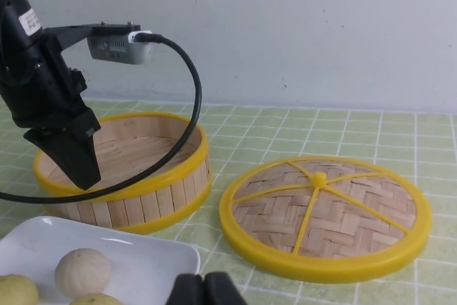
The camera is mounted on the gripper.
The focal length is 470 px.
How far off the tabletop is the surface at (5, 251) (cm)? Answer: 1.6
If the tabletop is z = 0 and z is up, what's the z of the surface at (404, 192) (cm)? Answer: 2.1
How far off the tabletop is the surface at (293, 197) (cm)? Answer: 3.4
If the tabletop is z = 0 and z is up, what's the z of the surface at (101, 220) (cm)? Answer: 2.2
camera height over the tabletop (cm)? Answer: 31.7
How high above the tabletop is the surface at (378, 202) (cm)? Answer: 2.8
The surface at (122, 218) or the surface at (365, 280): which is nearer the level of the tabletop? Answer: surface at (365, 280)
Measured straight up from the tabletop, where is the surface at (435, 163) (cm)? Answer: 0.0
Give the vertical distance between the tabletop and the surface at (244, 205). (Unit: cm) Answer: 2.1
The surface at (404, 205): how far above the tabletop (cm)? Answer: 2.2
